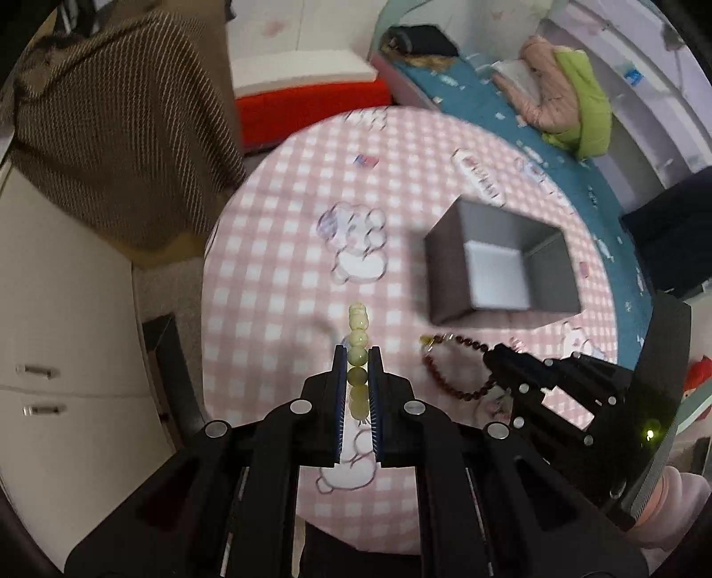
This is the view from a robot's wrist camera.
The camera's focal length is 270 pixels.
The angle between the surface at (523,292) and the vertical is 89 degrees.
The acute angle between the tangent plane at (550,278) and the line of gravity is 2 degrees.
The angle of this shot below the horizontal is 69 degrees.
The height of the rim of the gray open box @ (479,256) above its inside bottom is 6.5 centimeters.
